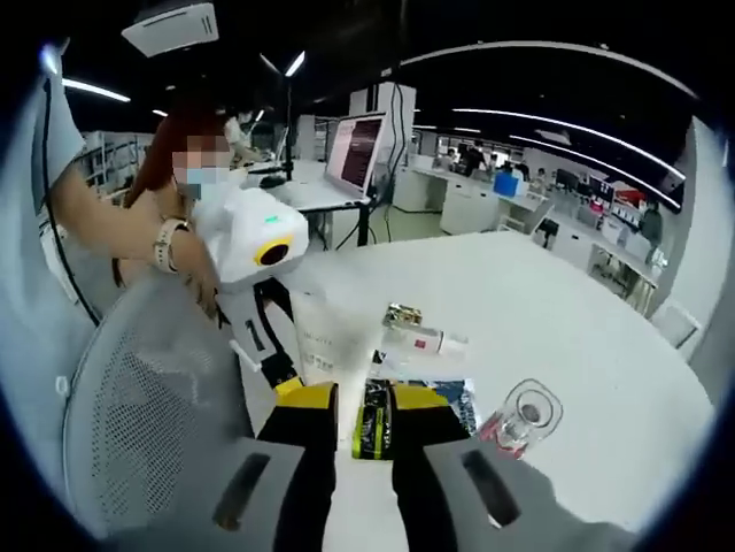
Operator: the depth at the surface at (457, 276)? Tell me briefly.
Robot: I'd estimate 56.7 centimeters.
Operator: So how far away from us is the surface at (552, 307) in this picture? Tell me briefly.
Robot: I'd say 47.2 centimeters.
Operator: Give me the depth of the surface at (449, 285). Tell me briefly.
Robot: Around 52.7 centimeters.
Operator: How much farther away does the surface at (482, 129) sit than the surface at (520, 357)? Tell me briefly.
Robot: by 367.1 centimeters
Operator: Under 120 centimeters from the camera, the white table @ (551, 288)?
Robot: Yep.
Operator: Distance of the surface at (446, 343) from the lens? Tell me briefly.
Robot: Maybe 33.6 centimeters.
